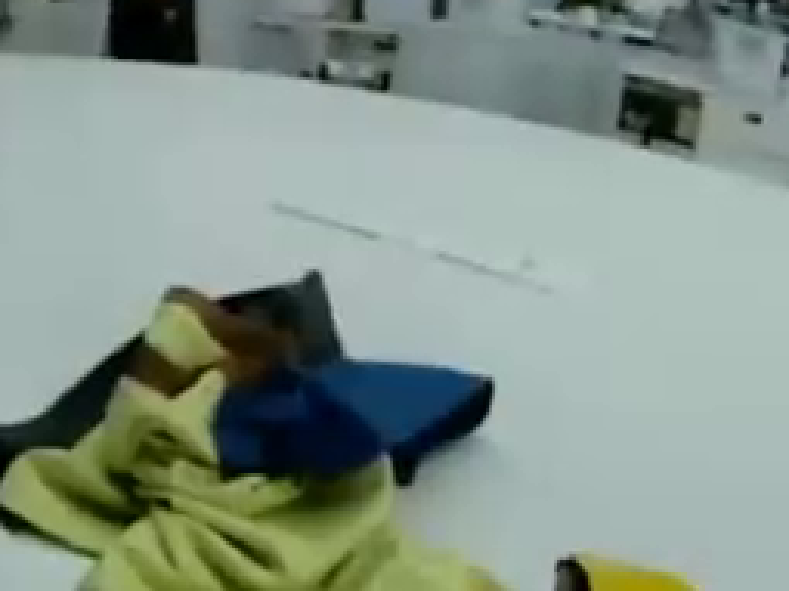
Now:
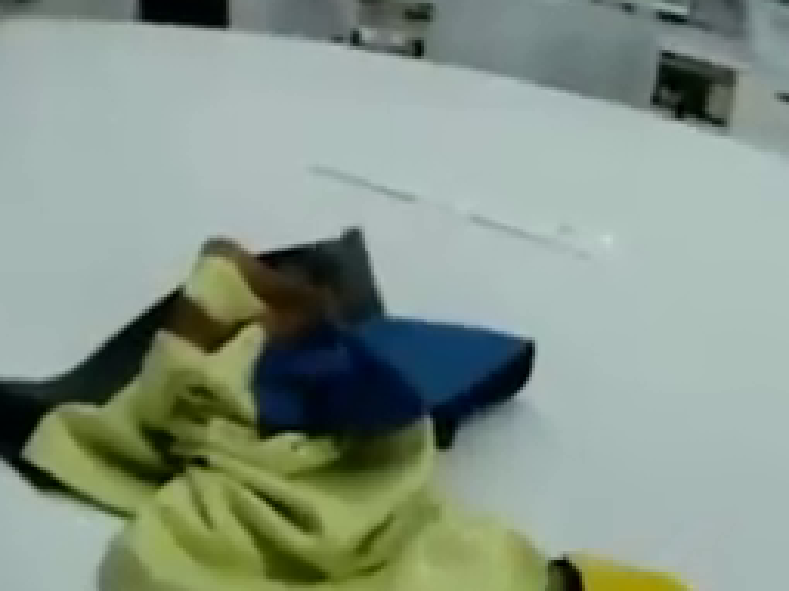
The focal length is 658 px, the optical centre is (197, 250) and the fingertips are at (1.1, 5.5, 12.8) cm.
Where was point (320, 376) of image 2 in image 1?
[280, 420]
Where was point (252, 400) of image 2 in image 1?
[212, 443]
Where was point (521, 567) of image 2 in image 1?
out of view
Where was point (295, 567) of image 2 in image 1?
out of view
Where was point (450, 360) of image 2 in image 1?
[408, 400]
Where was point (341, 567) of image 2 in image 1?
out of view
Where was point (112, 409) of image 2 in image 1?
[79, 453]
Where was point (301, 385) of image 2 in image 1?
[261, 428]
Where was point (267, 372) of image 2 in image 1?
[227, 417]
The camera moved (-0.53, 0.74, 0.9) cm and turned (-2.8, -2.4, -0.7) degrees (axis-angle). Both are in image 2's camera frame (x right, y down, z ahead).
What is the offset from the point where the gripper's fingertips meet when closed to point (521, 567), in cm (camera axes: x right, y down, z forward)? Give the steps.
Match in image 1: out of view, so can't triangulate
Depth by eye ≈ 22.0 cm
Right of the camera ≈ 13.1 cm
Down from the camera ≈ 12.8 cm
Offset = (right, down, depth) - fingertips = (13.1, 12.8, 22.0) - (1.1, 5.5, 12.8) = (12.0, 7.3, 9.2) cm
Between the fingers? no
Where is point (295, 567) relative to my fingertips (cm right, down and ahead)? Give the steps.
Match in image 1: out of view, so can't triangulate
Depth by eye ≈ 23.8 cm
Right of the camera ≈ 3.9 cm
Down from the camera ≈ 12.6 cm
Offset = (right, down, depth) - fingertips = (3.9, 12.6, 23.8) - (1.1, 5.5, 12.8) = (2.8, 7.1, 11.0) cm
Between the fingers? no
